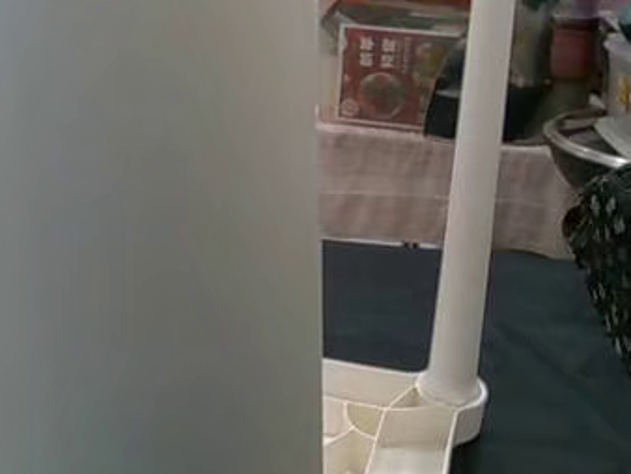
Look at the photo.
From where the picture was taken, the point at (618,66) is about 106.6 cm away.
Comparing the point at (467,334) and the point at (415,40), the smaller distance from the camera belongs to the point at (467,334).
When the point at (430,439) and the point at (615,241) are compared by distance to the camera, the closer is the point at (615,241).
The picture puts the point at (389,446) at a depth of 53.4 cm.
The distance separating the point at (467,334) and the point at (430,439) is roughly 7.7 cm.
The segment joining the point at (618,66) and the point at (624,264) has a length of 108.2 cm.
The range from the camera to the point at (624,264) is 8.7 cm.
